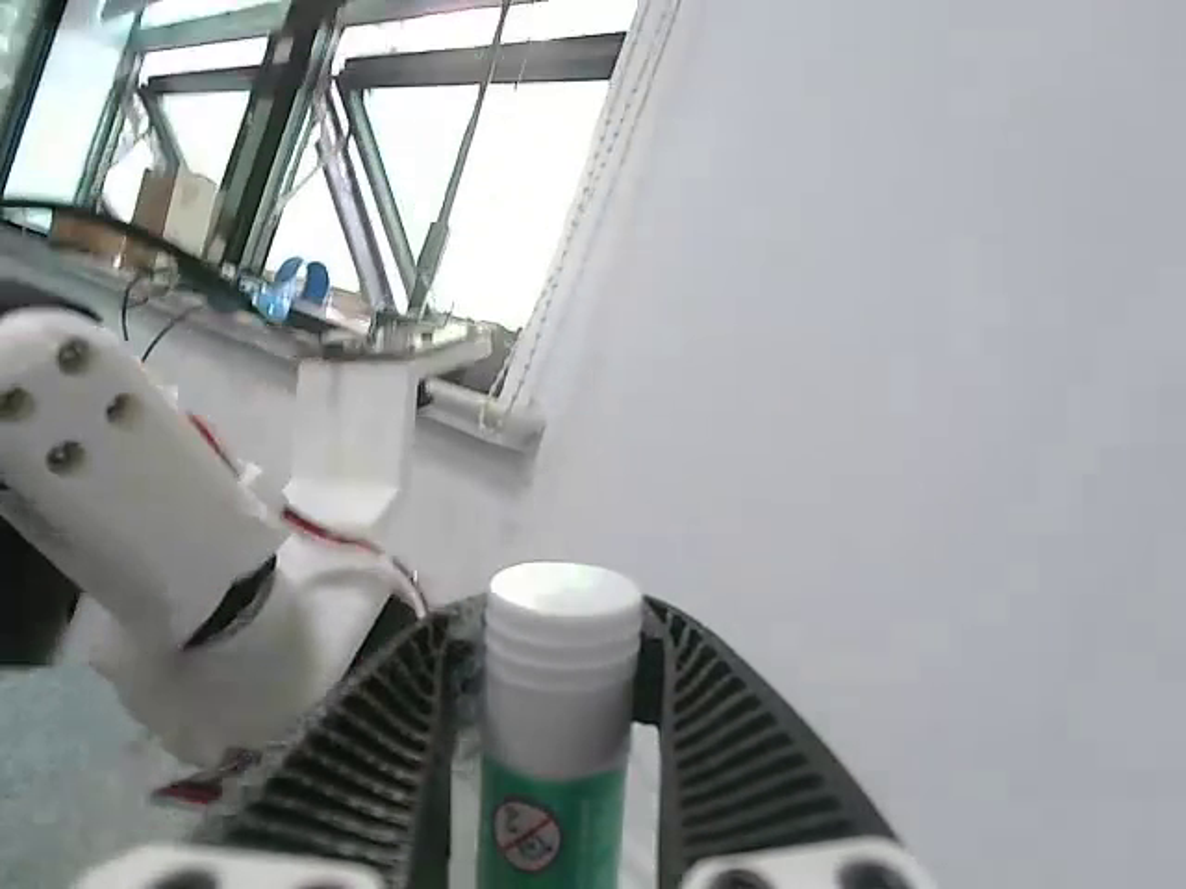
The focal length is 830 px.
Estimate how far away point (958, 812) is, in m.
0.45
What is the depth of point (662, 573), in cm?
58.9
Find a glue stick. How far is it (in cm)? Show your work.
Pixel: (562, 621)
Edges: (482, 724), (628, 728)
Size in pixels = √((628 − 482)² + (728 − 724)²) = 146 px
True size ≈ 2.0 cm
Depth = focal length × true size ÷ size in pixels = 830 × 2.0 ÷ 146 = 11.4 cm
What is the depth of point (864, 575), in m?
0.50
